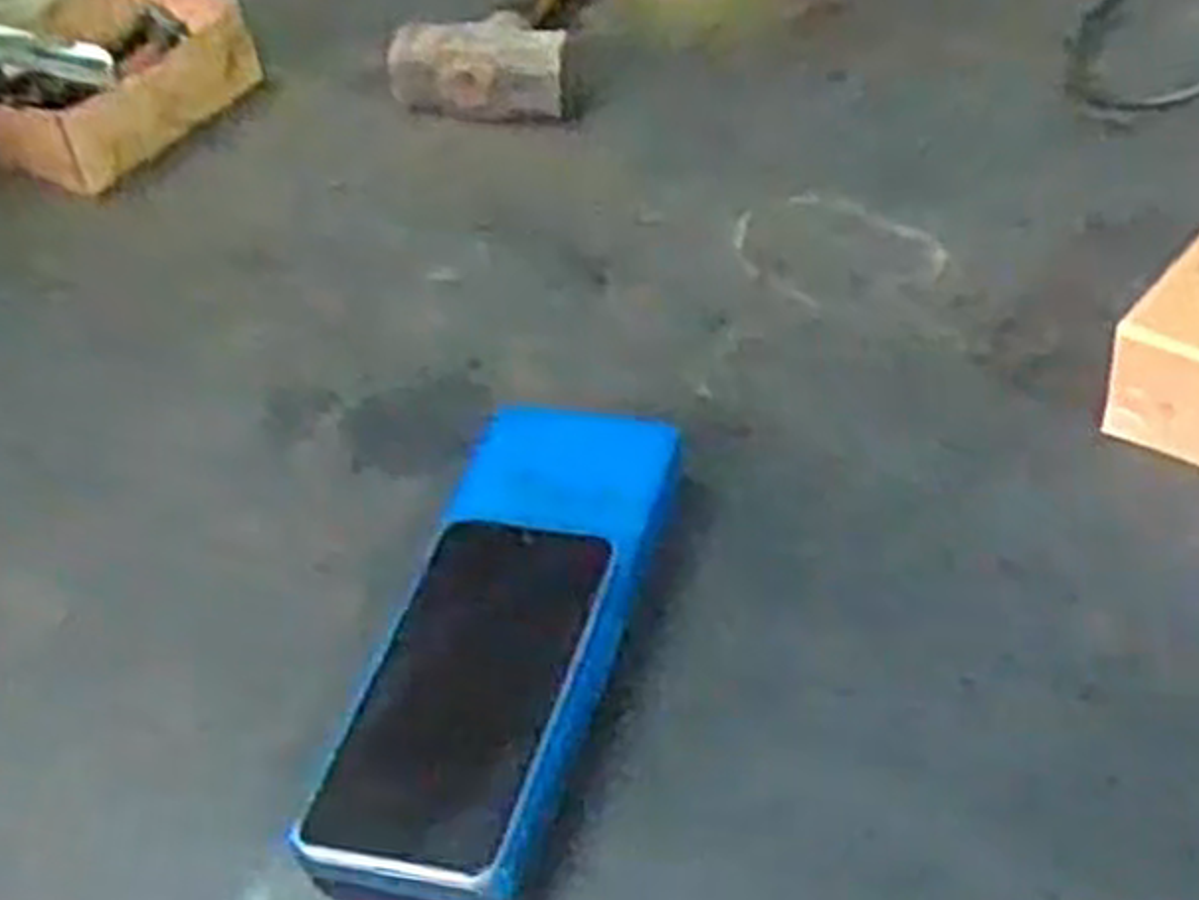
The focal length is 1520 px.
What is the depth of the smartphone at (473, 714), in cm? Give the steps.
Opposite edges: (530, 529), (383, 875)
Real size parallel to the image plane ~ 14.1 cm
Size in pixels = sqrt((530 - 383)**2 + (875 - 529)**2) = 376 px
Distance = focal length * real size / size in pixels = 1520 * 14.1 / 376 = 57.0 cm
